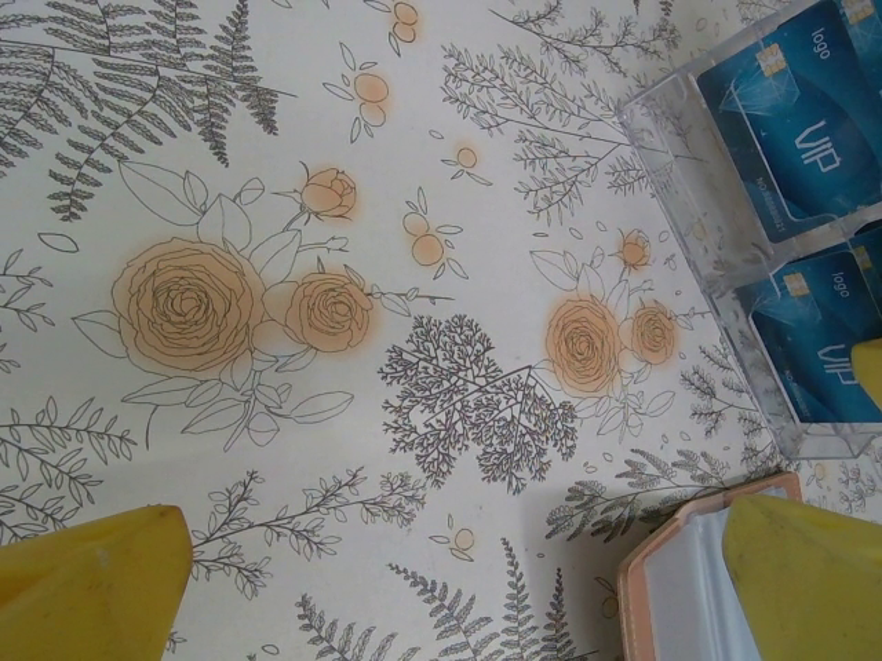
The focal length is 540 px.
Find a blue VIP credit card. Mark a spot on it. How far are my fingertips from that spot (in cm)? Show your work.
Where the fingertips would meet: at (456, 527), depth ≈ 9.4 cm
Blue VIP credit card: at (794, 103), depth ≈ 22.7 cm
Forward = object depth − fingertip depth = 22.7 − 9.4 = 13.3 cm
Right of the fingertips ≈ 14.7 cm
Down from the fingertips ≈ -13.2 cm
Total distance = √(forward² + right² + down²) = √(13.3² + 14.7² + (-13.2)²) = 23.8 cm
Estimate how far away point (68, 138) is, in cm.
14.6
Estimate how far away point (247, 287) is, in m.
0.163
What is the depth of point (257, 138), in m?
0.170
